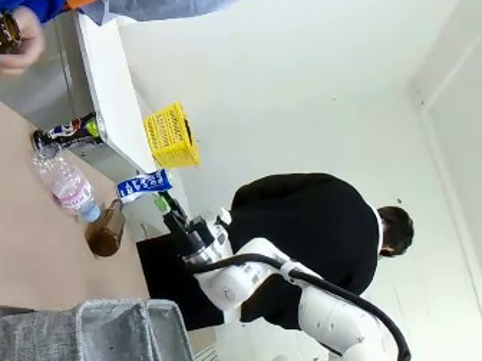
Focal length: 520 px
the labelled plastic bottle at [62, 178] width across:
5.8 cm.
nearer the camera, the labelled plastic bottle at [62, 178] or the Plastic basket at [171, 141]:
The labelled plastic bottle.
